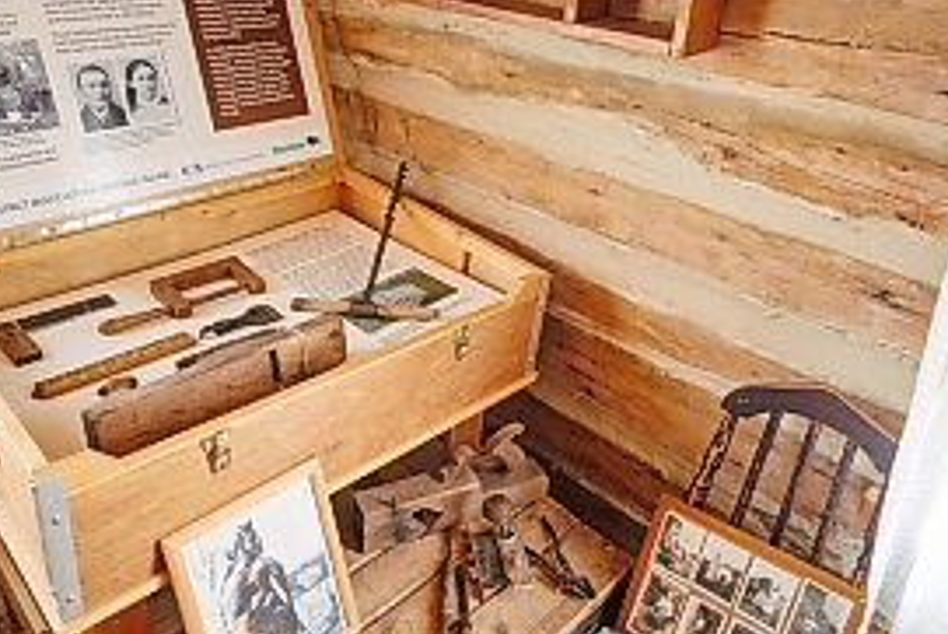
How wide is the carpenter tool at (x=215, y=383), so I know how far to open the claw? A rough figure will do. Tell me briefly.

7 cm

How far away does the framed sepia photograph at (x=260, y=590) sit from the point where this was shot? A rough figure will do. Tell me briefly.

Estimated at 108 cm.

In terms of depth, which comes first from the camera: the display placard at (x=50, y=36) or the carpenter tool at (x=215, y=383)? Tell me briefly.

The carpenter tool, by the look of it.

